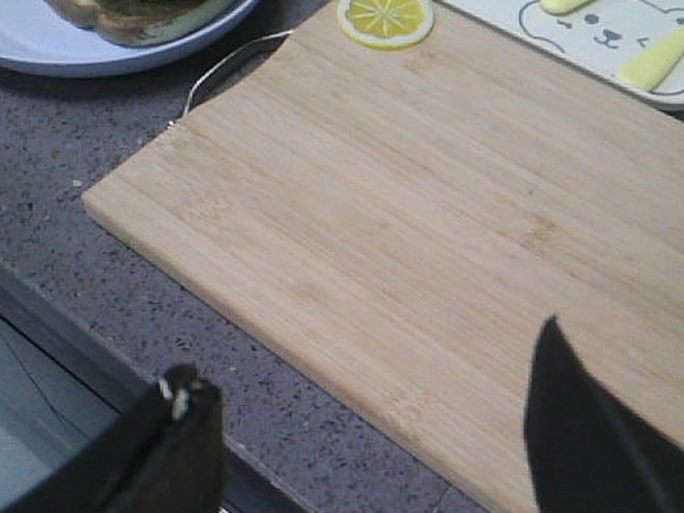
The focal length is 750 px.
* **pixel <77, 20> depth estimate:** 17 inches
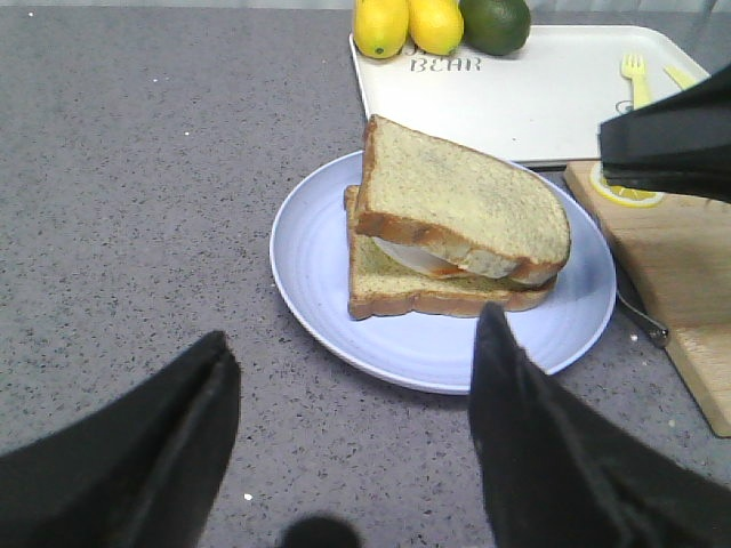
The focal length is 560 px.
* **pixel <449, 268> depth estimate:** 14 inches
